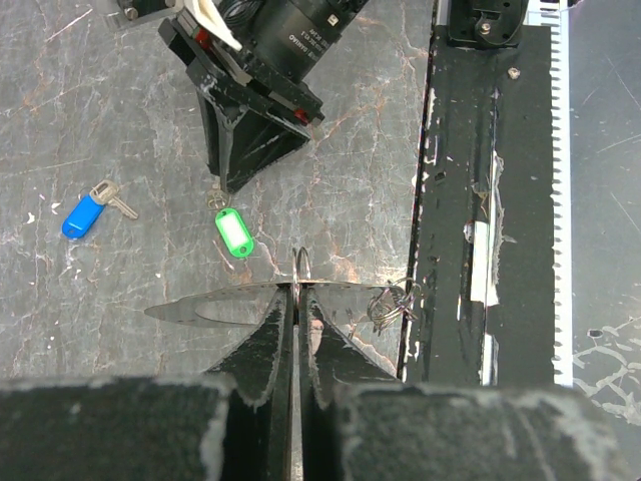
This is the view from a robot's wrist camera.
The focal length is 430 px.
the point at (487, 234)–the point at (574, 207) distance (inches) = 3.1
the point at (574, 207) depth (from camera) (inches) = 14.9
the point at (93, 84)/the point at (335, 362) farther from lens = point at (93, 84)
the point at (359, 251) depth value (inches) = 14.8
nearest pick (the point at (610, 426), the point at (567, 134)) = point at (610, 426)
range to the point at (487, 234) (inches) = 14.8
